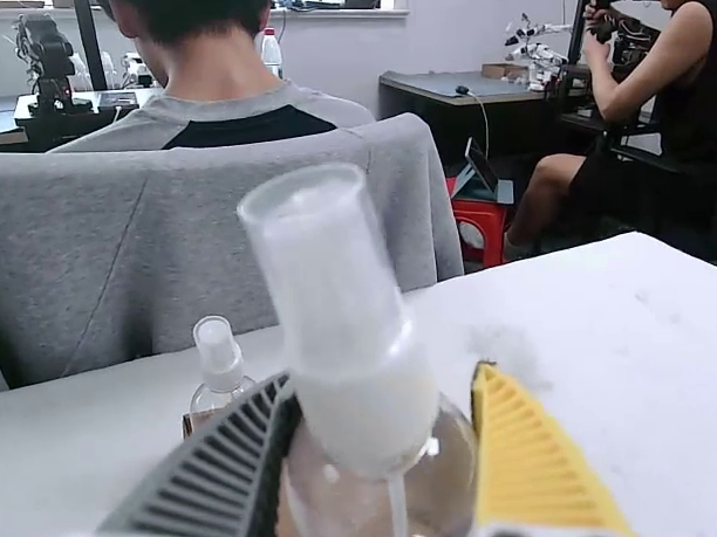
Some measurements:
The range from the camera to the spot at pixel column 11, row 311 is 43.2 cm.
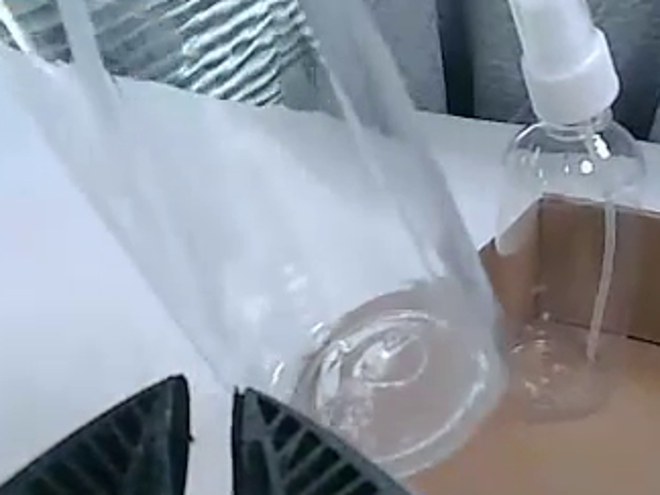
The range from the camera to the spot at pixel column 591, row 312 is 31.2 cm.
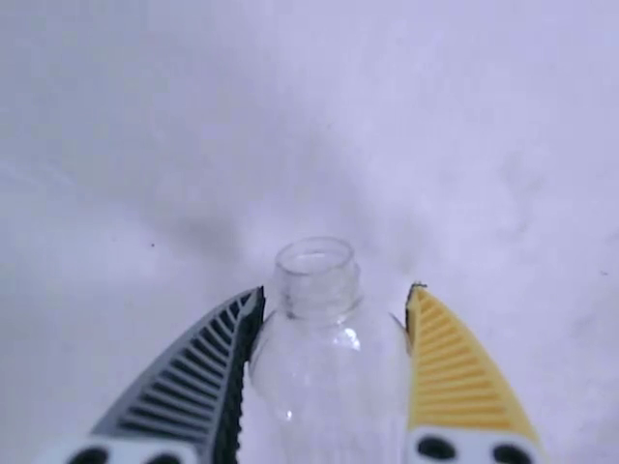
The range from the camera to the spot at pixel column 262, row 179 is 14.2 cm.
